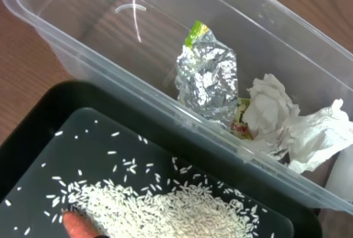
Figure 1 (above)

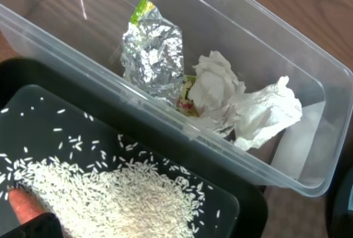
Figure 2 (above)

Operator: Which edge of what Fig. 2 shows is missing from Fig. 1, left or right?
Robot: right
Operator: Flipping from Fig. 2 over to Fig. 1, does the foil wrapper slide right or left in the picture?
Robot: right
